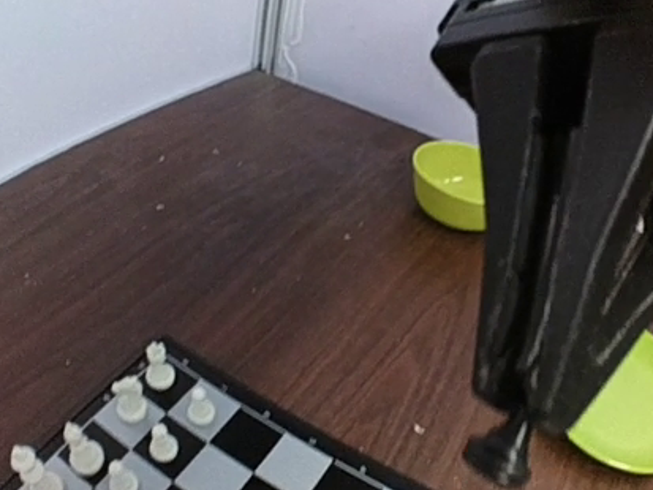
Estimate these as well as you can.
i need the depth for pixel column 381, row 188 Close to 0.540 meters.
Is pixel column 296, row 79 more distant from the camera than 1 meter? no
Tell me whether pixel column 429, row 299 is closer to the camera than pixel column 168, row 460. no
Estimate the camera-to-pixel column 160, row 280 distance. Somewhere near 0.401 meters.
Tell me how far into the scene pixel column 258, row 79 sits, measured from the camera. Maybe 0.732 meters.
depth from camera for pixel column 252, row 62 About 0.795 meters from the camera.
